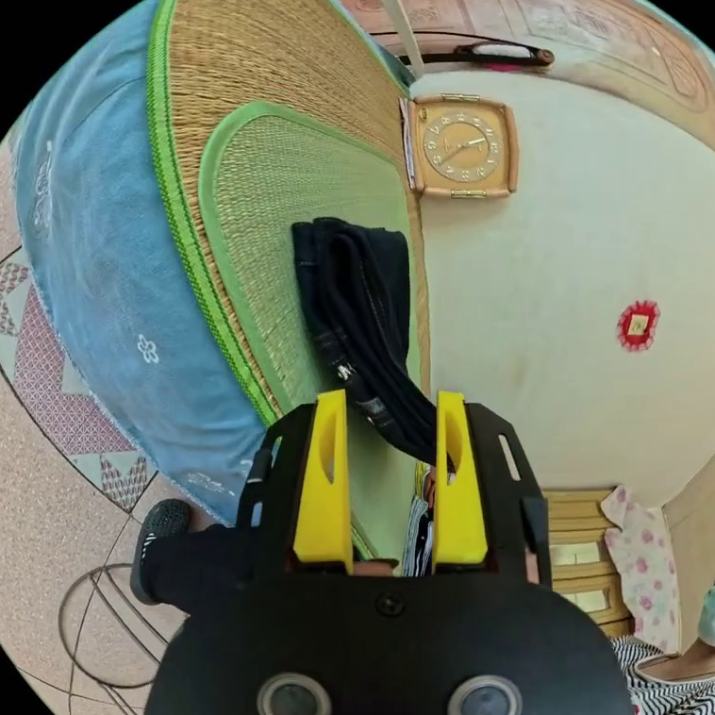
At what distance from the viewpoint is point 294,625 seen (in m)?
0.035

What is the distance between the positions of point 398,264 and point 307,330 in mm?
172

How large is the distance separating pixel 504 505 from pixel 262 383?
187 millimetres

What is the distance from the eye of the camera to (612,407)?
105.8cm

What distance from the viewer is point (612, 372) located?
38.08 inches

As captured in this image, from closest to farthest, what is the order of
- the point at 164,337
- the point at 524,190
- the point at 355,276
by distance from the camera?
the point at 164,337 < the point at 355,276 < the point at 524,190

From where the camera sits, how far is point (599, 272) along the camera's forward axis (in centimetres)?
79.5

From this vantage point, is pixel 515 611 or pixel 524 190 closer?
pixel 515 611

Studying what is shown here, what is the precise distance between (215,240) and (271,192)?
8.3cm

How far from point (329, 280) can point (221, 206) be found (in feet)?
0.342

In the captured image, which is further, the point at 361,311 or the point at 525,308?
the point at 525,308

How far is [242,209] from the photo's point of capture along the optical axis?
175 mm

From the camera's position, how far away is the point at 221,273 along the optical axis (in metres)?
0.162

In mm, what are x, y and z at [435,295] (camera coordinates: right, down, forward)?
(352, -292, 1179)

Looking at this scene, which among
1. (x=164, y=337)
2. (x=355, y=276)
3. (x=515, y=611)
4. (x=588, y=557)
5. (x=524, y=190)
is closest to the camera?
(x=515, y=611)

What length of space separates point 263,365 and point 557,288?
47.39 inches

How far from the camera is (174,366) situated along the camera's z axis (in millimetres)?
176

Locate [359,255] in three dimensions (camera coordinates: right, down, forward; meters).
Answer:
(0.001, -0.085, 0.215)

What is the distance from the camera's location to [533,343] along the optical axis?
3.604ft

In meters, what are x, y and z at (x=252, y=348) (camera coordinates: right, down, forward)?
(-0.078, -0.008, 0.192)

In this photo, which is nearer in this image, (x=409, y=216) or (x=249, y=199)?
(x=249, y=199)

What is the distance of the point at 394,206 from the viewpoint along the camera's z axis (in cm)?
63.6

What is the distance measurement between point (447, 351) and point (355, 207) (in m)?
1.062
